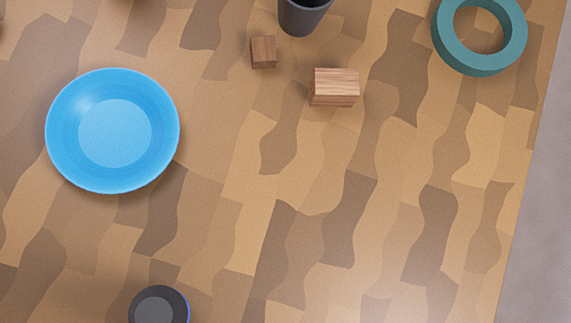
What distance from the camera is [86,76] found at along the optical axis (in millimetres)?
715

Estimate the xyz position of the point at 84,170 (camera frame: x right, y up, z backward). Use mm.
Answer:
(-216, -10, -700)

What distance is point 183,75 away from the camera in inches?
29.46

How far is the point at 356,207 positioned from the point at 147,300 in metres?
0.287

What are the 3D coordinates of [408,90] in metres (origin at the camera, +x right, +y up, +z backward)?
(0.148, 0.085, -0.776)

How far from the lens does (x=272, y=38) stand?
0.743 meters

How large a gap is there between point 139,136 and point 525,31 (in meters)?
0.480

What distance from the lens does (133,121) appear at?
72.6 cm

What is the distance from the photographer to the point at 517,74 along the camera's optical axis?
2.619 feet

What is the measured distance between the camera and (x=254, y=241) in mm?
716

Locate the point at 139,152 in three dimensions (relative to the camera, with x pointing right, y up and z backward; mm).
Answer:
(-161, 10, -719)

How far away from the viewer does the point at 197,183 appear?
0.723m

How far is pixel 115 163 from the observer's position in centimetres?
71.4

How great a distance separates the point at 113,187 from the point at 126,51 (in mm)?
163

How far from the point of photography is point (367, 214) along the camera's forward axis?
737 millimetres

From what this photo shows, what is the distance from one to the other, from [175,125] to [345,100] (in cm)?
19.4

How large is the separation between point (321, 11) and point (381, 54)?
12.2 cm
